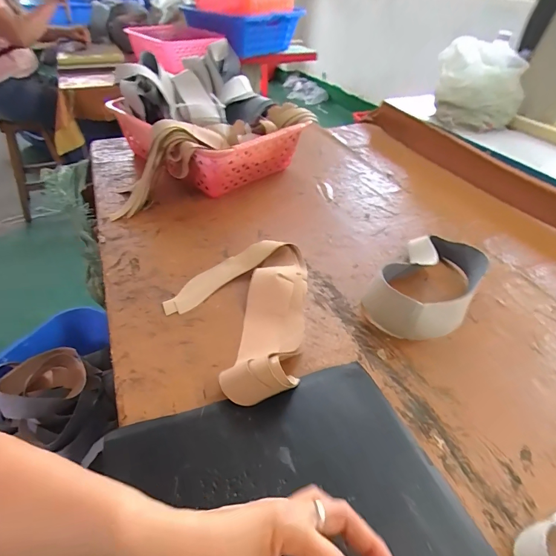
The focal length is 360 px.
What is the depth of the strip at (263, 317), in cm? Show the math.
Edge pixels: (167, 315), (295, 245)
Physical size ≈ 20.8 cm
Size in pixels = √((295 − 167)² + (315 − 245)²) = 146 px
Distance = focal length × physical size ÷ size in pixels = 360 × 20.8 ÷ 146 = 51.3 cm
